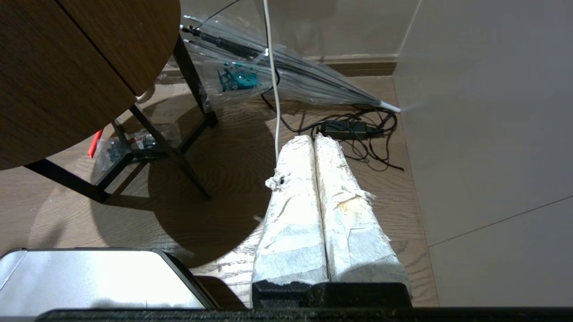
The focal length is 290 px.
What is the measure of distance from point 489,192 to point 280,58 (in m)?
0.54

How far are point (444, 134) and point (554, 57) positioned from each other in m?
0.27

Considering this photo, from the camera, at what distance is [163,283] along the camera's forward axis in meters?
0.43

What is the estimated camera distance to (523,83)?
36.8cm

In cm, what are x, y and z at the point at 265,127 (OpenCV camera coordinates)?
(-6.3, -9.9, 81.6)

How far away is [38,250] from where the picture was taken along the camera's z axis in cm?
44.7

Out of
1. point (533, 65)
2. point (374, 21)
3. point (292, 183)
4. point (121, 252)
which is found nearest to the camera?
point (292, 183)

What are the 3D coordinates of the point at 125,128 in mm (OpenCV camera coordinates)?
(-475, -100, 840)

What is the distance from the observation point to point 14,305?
0.42 m

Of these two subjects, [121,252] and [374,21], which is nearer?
[121,252]

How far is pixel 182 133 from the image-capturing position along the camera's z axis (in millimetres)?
823

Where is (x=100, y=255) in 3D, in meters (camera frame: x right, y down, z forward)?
(-0.289, 0.143, 0.440)

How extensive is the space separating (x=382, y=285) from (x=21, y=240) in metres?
0.96

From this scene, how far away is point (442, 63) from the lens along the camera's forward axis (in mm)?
579

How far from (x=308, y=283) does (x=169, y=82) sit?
953 mm

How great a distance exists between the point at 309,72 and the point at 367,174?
0.31 meters

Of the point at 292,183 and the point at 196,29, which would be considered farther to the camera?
the point at 196,29

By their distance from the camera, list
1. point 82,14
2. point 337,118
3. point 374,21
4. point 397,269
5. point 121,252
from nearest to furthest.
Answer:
point 397,269 → point 82,14 → point 121,252 → point 374,21 → point 337,118

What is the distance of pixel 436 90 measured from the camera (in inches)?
24.03

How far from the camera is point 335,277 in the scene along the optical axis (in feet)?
0.23

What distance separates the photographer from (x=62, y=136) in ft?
0.99

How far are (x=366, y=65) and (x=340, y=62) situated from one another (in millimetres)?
78

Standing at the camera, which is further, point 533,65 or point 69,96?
point 533,65
